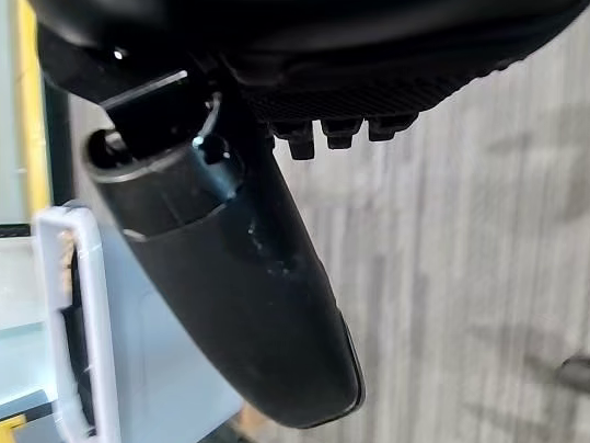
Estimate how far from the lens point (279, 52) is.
approximately 5.2 cm

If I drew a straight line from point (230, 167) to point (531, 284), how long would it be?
approximately 61.5 cm

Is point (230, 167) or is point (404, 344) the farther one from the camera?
point (404, 344)

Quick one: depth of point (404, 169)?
approximately 65.2 cm

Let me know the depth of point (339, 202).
approximately 75.3 cm

